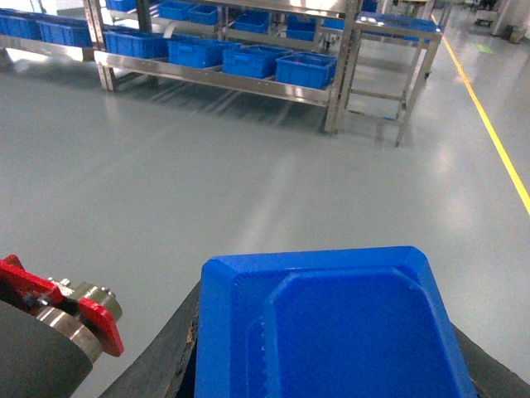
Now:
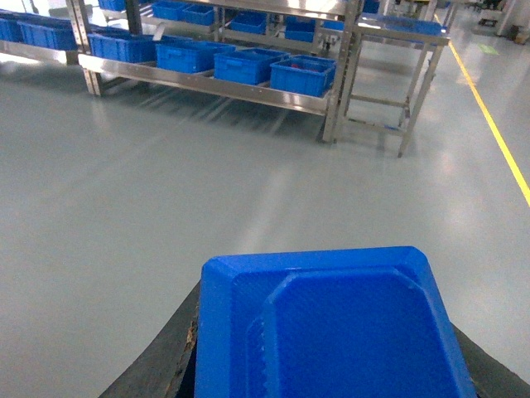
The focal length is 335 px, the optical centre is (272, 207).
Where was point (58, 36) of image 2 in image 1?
[74, 33]
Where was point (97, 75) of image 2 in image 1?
[110, 70]
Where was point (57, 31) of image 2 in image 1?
[74, 30]
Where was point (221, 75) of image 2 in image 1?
[229, 69]
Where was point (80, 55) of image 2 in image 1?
[96, 52]
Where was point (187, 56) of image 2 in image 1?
[197, 52]
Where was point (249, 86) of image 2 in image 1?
[256, 80]
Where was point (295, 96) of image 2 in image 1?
[298, 89]
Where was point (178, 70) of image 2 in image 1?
[189, 65]
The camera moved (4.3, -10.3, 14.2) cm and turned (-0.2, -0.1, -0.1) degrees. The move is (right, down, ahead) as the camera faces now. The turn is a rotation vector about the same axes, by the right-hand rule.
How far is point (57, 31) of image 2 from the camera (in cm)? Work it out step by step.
Same point in image 1: (74, 30)
Lens distortion: small
With the camera's turn undone = (74, 30) rotated by (0.2, 0.1, 0.1) degrees = (75, 28)
Disparity in x = 75 - 57 = 18 px
Pixels from centre = 75 - 272 = -197 px
Depth = (focal length × move right - pixels from centre × move ahead) / disparity = (335 × 4.3 - (-197) × 14.2) / 18 = (1440.5 - (-2797.4)) / 18 = 4237.9 / 18 = 235.4 cm
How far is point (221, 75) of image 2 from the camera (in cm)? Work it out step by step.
Same point in image 1: (229, 69)
Lens distortion: small
With the camera's turn undone = (229, 69) rotated by (0.2, 0.1, 0.1) degrees = (230, 68)
Disparity in x = 230 - 221 = 9 px, too small to triangulate
Depth ≈ 224.4 cm
